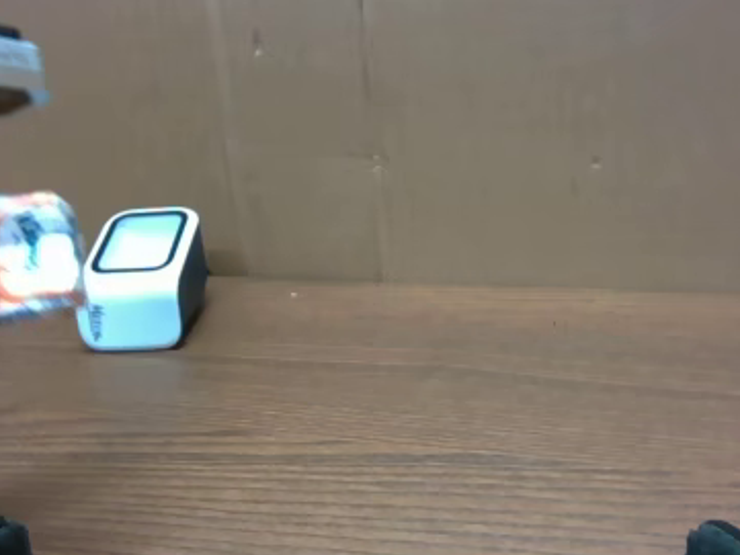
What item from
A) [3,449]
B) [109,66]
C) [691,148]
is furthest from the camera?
[109,66]

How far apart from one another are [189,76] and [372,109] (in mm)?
180

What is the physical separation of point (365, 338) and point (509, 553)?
9.89 inches

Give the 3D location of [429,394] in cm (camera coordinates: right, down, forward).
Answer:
(4.2, 8.3, 46.7)

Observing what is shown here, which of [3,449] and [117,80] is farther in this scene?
[117,80]

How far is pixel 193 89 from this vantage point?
0.64 meters

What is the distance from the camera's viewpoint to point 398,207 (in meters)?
0.63

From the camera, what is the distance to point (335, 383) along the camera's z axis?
488 mm

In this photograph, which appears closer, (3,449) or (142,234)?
(3,449)

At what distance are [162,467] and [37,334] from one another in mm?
266

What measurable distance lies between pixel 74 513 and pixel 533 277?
1.404ft

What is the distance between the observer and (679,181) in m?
0.56

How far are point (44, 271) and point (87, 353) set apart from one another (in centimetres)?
31.5

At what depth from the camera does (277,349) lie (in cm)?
54.6

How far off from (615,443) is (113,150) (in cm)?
55.7

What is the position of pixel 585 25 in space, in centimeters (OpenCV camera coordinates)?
(16.8, -19.7, 52.7)

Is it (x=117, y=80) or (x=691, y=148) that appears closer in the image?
(x=691, y=148)

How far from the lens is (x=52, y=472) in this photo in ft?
1.35

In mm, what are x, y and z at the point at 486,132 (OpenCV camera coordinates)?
(101, -125, 581)

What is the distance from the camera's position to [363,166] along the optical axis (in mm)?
623

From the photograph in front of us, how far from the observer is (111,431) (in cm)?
45.1

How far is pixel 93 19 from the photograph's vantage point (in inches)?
25.15

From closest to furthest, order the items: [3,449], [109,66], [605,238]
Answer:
[3,449] → [605,238] → [109,66]
